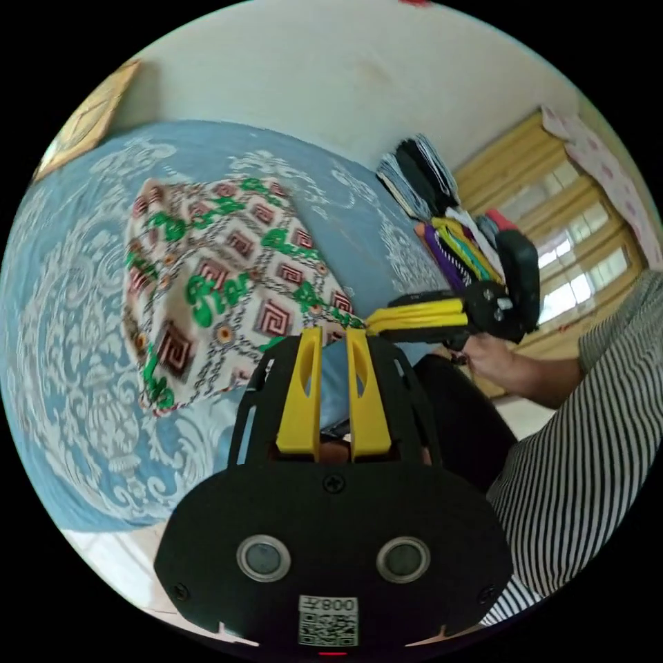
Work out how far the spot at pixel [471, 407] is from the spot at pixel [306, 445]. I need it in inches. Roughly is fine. Estimated: 18 inches.
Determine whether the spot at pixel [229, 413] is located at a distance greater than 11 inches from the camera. Nope
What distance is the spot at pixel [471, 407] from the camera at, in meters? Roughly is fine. Approximately 0.36 meters.
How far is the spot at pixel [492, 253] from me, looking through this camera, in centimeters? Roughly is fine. That's 62 centimeters.
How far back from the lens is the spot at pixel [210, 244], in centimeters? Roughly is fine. Depth: 22 centimeters.
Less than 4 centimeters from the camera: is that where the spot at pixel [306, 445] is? Nope
